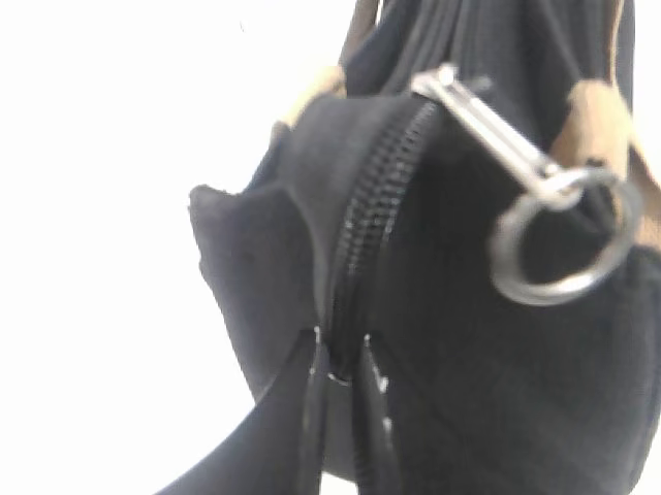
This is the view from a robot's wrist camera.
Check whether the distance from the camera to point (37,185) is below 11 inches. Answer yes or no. No.
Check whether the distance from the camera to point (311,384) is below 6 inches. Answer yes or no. Yes.
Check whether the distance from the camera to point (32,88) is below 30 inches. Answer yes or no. Yes.
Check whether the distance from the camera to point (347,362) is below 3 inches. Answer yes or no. No.
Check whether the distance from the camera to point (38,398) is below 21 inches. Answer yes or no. Yes.
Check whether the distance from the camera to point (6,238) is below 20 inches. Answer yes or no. Yes.
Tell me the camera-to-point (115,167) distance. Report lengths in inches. Approximately 15.2 inches.
